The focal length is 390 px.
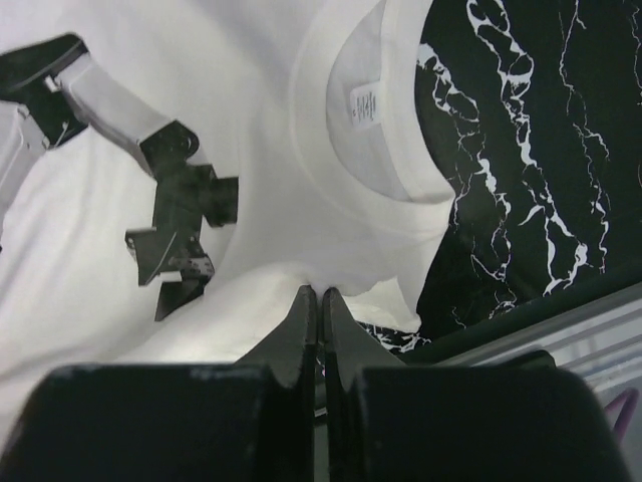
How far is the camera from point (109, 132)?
0.892 feet

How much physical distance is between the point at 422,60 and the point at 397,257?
147mm

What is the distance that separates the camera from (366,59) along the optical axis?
0.269 metres

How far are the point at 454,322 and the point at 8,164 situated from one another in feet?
1.221

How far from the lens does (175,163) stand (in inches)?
11.15

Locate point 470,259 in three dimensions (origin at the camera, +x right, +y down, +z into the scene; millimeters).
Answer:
(123, 12, 331)

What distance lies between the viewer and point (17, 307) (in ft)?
1.034

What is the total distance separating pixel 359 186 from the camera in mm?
301

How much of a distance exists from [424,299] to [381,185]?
0.110 meters

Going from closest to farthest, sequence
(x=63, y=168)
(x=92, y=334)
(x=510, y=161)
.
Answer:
(x=63, y=168), (x=510, y=161), (x=92, y=334)

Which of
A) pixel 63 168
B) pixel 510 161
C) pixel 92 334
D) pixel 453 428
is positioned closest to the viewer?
pixel 453 428

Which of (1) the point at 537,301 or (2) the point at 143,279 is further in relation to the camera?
(1) the point at 537,301

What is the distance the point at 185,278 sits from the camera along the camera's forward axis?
317 millimetres

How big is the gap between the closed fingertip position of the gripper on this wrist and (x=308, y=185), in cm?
16.2

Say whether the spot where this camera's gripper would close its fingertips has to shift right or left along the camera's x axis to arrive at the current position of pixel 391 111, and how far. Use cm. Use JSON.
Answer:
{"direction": "right", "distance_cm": 5.0}

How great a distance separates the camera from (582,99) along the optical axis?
29.1 centimetres

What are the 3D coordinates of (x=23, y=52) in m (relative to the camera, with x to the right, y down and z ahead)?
(-0.195, -0.125, 0.252)

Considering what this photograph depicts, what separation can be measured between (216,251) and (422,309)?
18.3 centimetres

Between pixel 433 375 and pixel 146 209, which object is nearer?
pixel 433 375

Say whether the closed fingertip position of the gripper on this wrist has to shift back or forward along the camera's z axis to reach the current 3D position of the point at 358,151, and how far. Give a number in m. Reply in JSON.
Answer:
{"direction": "forward", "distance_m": 0.142}

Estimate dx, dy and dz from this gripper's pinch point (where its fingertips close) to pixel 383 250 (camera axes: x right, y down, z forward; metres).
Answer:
(0.049, -0.015, 0.170)

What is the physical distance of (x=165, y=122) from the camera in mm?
273

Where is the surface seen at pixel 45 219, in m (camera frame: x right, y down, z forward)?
(-0.209, -0.019, 0.291)

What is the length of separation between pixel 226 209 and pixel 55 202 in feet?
0.407

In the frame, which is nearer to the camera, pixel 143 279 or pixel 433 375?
pixel 433 375

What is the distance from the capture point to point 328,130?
0.284 meters

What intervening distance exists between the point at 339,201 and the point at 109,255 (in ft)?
0.604
